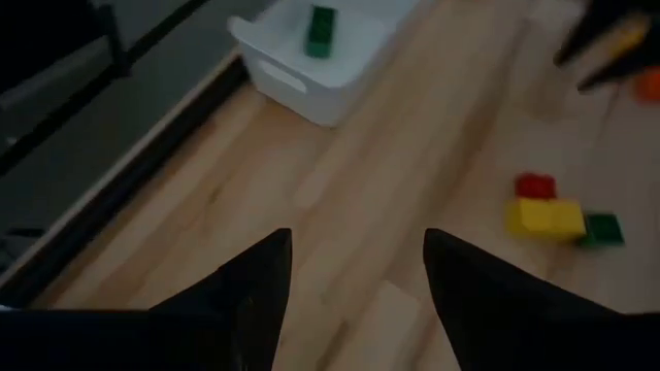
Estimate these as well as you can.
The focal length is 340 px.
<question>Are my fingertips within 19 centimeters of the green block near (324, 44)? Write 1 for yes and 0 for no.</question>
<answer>0</answer>
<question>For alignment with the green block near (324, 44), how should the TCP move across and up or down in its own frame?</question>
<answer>2.1 centimeters left, 8.0 centimeters up</answer>
